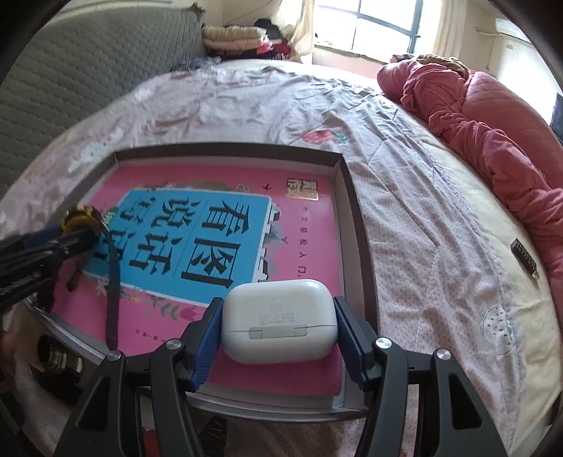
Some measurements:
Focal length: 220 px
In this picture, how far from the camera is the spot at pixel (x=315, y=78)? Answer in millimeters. Somewhere near 614 millimeters.
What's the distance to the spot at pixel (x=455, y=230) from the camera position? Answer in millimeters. About 205 millimeters.
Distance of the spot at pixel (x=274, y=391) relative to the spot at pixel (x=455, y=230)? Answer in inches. Roughly 10.5 inches in a straight line.
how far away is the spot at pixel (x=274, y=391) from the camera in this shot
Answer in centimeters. About 10.0 centimeters from the camera.
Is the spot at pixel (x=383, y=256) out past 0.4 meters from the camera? no
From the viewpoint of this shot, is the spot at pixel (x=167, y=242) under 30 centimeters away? yes
